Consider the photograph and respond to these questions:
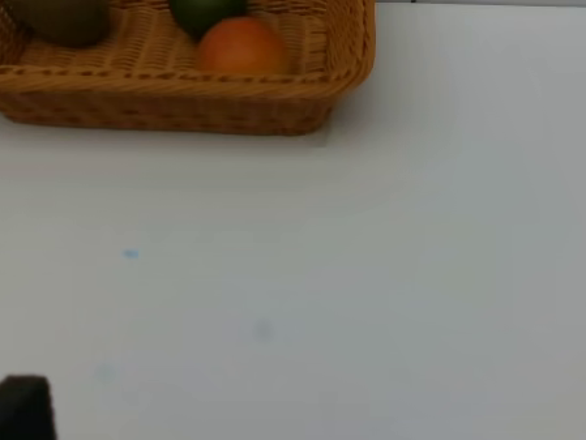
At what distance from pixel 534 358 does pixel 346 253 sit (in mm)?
125

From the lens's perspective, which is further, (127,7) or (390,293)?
(127,7)

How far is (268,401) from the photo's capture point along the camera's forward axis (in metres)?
0.42

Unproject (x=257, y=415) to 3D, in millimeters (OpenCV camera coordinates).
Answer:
(-18, 102, 411)

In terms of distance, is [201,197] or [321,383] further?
[201,197]

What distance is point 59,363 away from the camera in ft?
1.43

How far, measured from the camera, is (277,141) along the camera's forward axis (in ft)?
1.82

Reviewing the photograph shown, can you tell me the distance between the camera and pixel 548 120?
0.56 metres

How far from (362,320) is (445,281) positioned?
0.06 m

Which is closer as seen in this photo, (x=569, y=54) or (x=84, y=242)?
(x=84, y=242)

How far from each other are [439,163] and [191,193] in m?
0.17

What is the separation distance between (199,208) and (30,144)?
0.14 meters

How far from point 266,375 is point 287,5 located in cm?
33.5

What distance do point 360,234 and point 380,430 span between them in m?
0.13

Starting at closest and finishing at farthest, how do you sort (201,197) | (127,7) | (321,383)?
(321,383), (201,197), (127,7)

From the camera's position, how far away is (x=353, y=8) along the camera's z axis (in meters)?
0.57

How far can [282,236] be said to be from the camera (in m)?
0.49

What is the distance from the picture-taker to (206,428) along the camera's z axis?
1.334 ft

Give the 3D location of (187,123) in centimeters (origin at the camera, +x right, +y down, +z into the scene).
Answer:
(-7.3, -6.7, 54.5)

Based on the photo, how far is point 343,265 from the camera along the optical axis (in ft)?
1.57

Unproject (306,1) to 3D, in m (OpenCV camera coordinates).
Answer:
(0.011, -0.177, 0.637)

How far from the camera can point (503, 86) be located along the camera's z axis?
0.59 meters

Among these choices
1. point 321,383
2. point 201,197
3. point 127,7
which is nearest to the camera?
point 321,383
